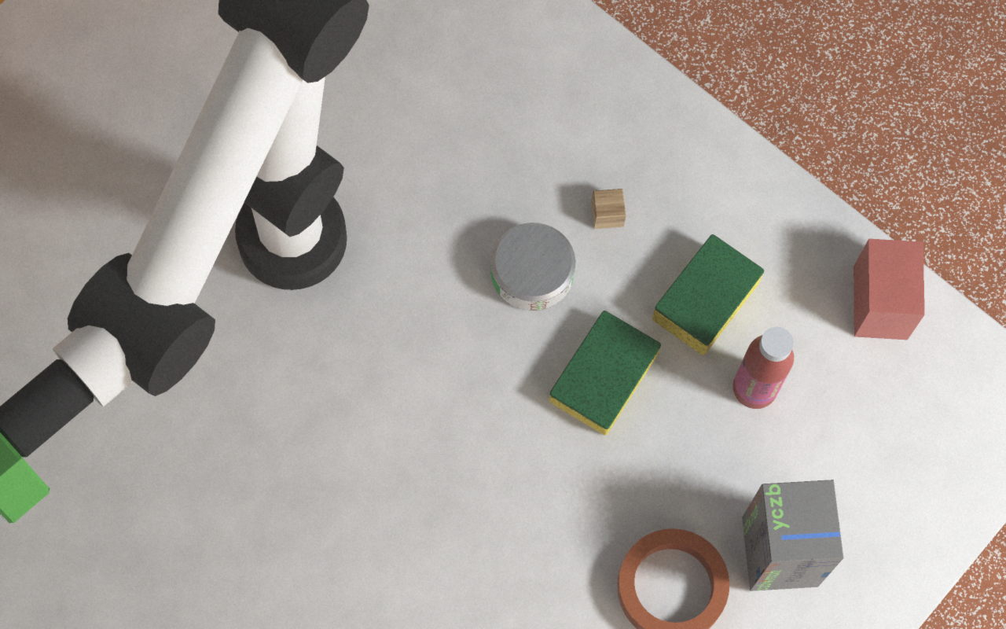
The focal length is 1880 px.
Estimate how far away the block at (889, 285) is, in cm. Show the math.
Actual span ≈ 10.2 cm
Edge pixels: (889, 240), (889, 338)
Span in pixels = 338 - 240 = 98 px
Distance from the camera = focal length · actual span / span in pixels = 1880 · 10.2 / 98 = 195.7 cm
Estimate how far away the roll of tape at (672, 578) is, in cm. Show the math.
Actual span ≈ 10.6 cm
Edge pixels: (618, 578), (728, 578)
Span in pixels = 728 - 618 = 110 px
Distance from the camera = focal length · actual span / span in pixels = 1880 · 10.6 / 110 = 181.2 cm
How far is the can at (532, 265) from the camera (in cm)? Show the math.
Actual span ≈ 8.9 cm
Edge pixels: (532, 222), (532, 310)
Span in pixels = 310 - 222 = 88 px
Distance from the camera = focal length · actual span / span in pixels = 1880 · 8.9 / 88 = 190.1 cm
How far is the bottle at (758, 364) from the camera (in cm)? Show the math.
Actual span ≈ 4.4 cm
Edge pixels: (744, 357), (785, 377)
Span in pixels = √((785 - 744)² + (377 - 357)²) = 46 px
Distance from the camera = focal length · actual span / span in pixels = 1880 · 4.4 / 46 = 179.8 cm
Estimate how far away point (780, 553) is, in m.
1.69
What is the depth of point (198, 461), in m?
1.84
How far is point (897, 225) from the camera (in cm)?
284.7
